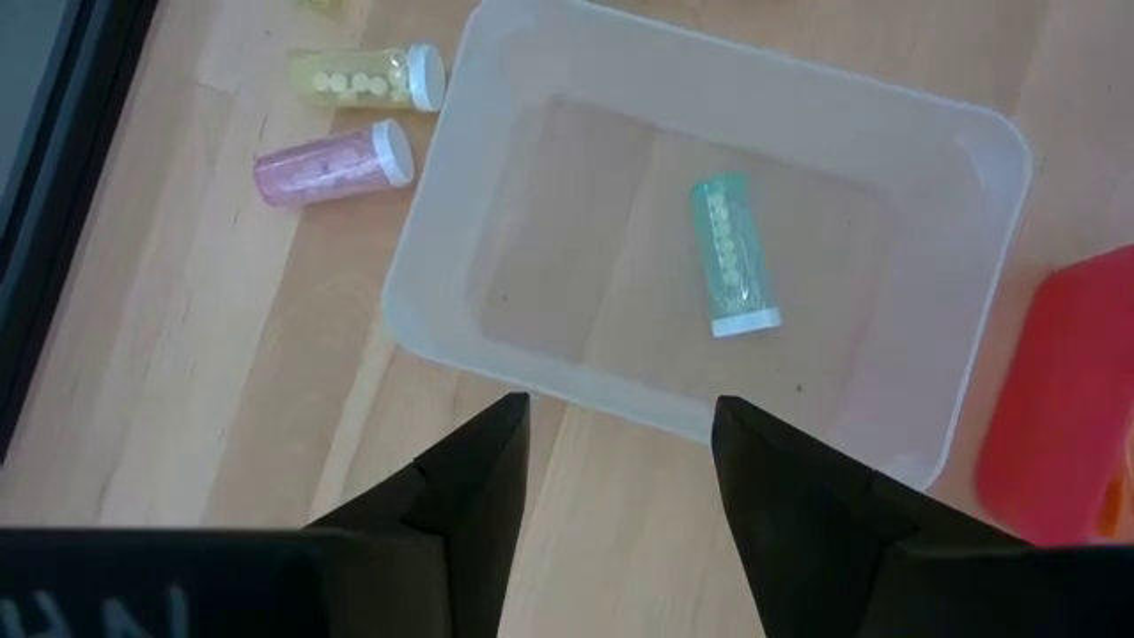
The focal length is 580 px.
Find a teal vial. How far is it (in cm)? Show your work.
Location: (734, 257)
Opposite edges: (722, 173), (747, 331)
Apparent span = √((747 - 722)² + (331 - 173)²) = 160 px
Actual span ≈ 6.6 cm
Depth = focal length · actual span / apparent span = 580 · 6.6 / 160 = 23.9 cm
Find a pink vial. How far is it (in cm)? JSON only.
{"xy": [332, 160], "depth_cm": 24.0}
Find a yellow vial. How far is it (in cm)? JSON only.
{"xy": [364, 75], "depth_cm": 24.6}
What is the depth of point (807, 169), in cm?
24.5
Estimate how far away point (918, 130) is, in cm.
20.5
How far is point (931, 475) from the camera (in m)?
0.173
